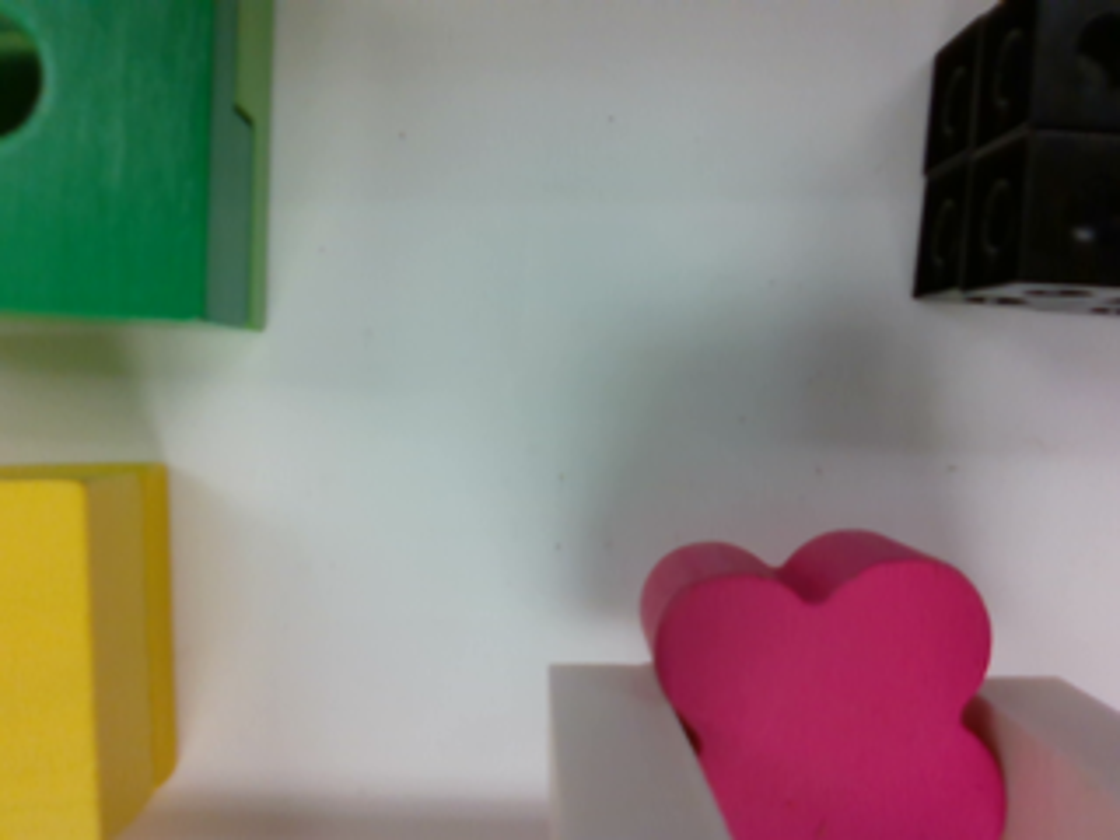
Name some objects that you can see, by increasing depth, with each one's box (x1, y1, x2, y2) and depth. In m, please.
black plastic cube block: [976, 0, 1120, 147], 0.133 m
black plastic cube block: [962, 133, 1120, 312], 0.134 m
green wooden block: [0, 0, 273, 329], 0.139 m
yellow wooden block: [0, 466, 175, 840], 0.142 m
black plastic cube block: [924, 18, 984, 172], 0.158 m
black plastic cube block: [914, 158, 973, 298], 0.160 m

